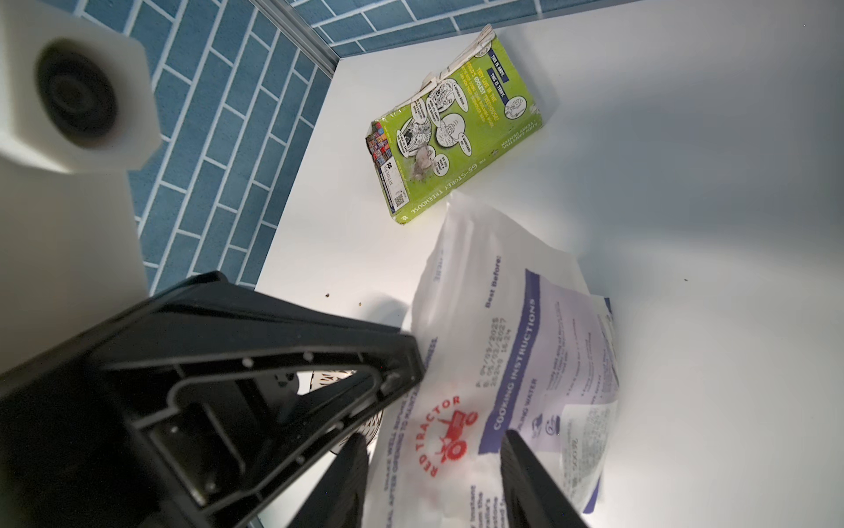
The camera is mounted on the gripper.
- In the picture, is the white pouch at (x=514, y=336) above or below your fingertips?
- In the picture, the white pouch at (x=514, y=336) is above the fingertips.
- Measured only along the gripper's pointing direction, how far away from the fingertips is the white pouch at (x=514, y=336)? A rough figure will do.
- Around 3 cm to go.
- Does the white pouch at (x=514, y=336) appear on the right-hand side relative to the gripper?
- yes
